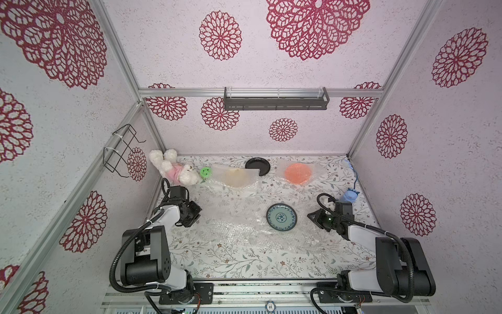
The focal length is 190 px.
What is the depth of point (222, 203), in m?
1.015
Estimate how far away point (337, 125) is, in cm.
111.8
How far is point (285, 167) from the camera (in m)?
1.136
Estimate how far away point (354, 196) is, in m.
0.948
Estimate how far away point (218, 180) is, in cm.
105.4
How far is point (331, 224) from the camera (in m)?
0.789
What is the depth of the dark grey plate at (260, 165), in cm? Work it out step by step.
Edge pixels: (249, 160), (270, 170)
Real size ≈ 14.3 cm
Size in pixels = sqrt((270 - 249)^2 + (170 - 160)^2) = 23 px
Depth = focal length * real size / size in pixels = 190 * 14.3 / 23 = 118.1 cm
